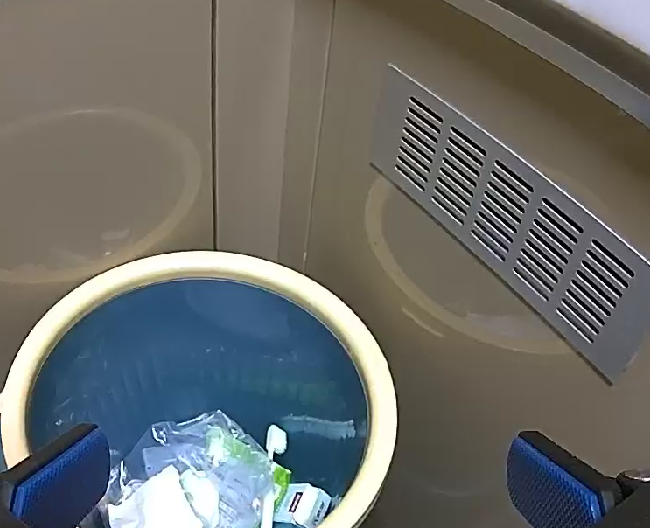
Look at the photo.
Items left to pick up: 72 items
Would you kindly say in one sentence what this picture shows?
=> The picture shows a gripper over a round, cream-rimmed bin holding a plastic bag and other small items, next to shiny brownish walls with a grey vent.
For this image, determine the depth of the surface at (x=281, y=75).
=> approximately 50.6 centimetres
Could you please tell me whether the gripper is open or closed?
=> It is open.
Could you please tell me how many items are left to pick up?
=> 72 items
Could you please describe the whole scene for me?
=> A round container with a cream-yellow rim and a dark blue interior stands in a corner between glossy beige-brown panels. Inside it are a crumpled clear plastic bag, white and green items, and a white stick-like object. A grey slotted vent is set in the panel on the right, and two blue-padded gripper fingers show at the bottom edge.
